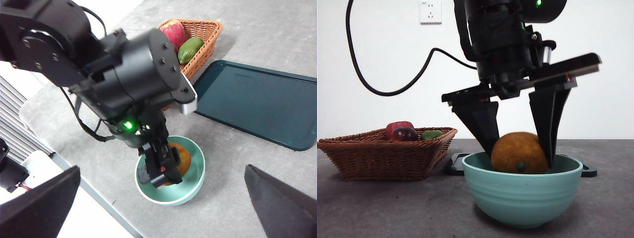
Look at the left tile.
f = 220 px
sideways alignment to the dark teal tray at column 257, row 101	189 mm to the right.
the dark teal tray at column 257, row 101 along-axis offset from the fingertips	322 mm.
